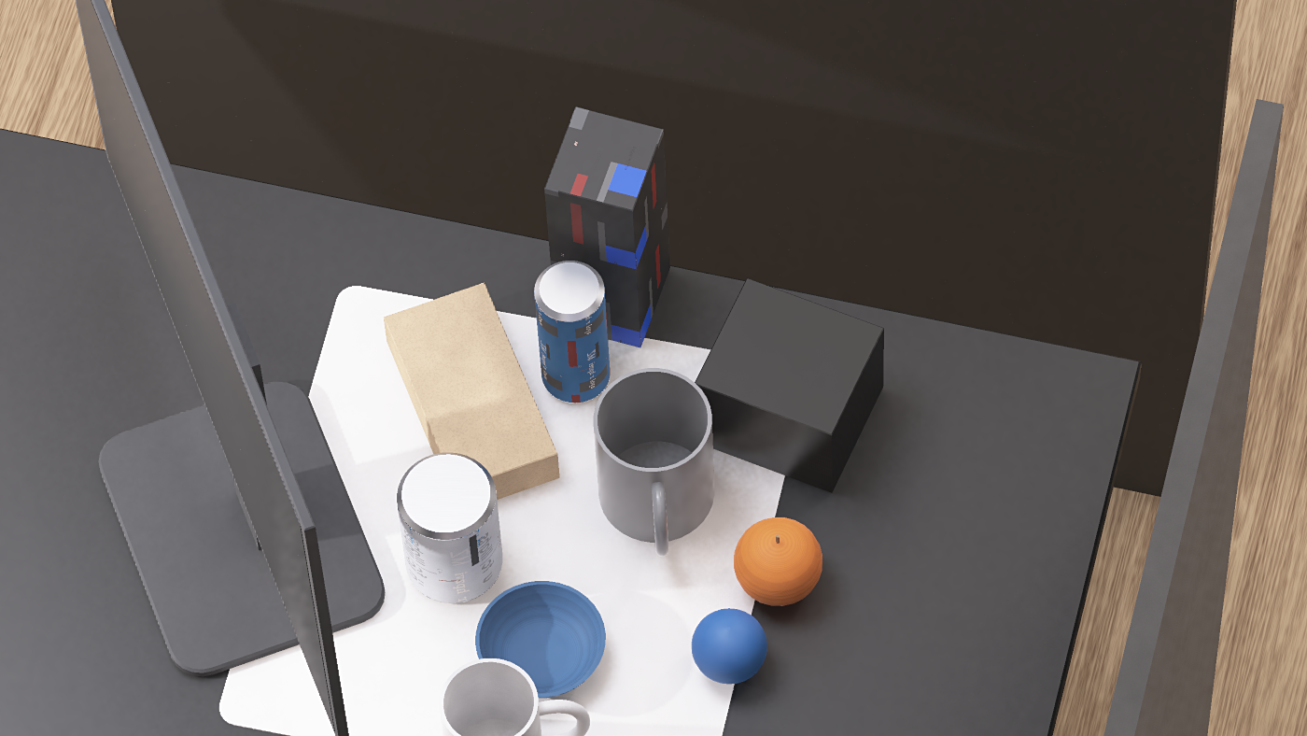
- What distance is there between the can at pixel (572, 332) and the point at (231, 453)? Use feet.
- 1.0ft
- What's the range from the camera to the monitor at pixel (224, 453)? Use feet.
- 14.5ft
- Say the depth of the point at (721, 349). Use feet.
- 14.8ft
